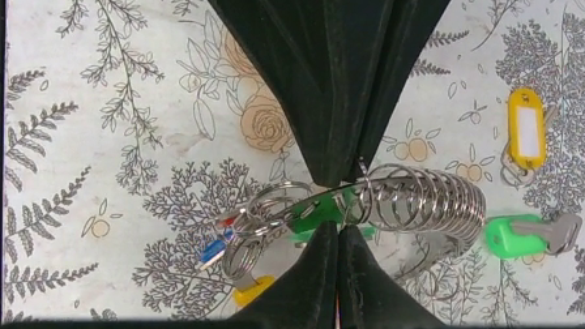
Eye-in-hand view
Q: Which border of the image, right or left, is nearer to the green-tagged key at pixel (x=507, y=244)?
A: right
Q: If the camera swivels sideways, in which direction, left or right, does the yellow tag at pixel (x=526, y=128) get centred before it is lost?
A: right
Q: Would lifting the green-tagged key at pixel (x=507, y=244) straight up in the picture leave it on the left side of the image?
A: no
